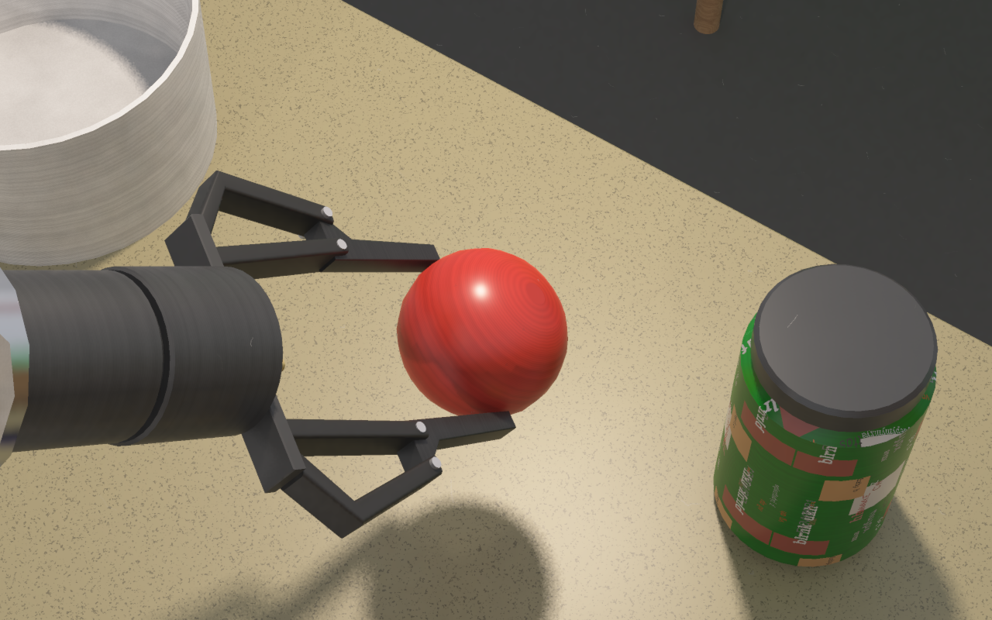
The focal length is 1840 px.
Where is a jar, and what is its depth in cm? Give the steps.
Position in the image: (824, 413)
Endpoints: (733, 385), (913, 445)
Size in the image = sqrt((913 - 733)^2 + (445 - 385)^2) = 190 px
Actual size: about 7.7 cm
Depth = focal length * actual size / size in the image = 1840 * 7.7 / 190 = 74.6 cm
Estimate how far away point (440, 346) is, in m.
0.72
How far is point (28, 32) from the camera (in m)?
1.00
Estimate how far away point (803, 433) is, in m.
0.73
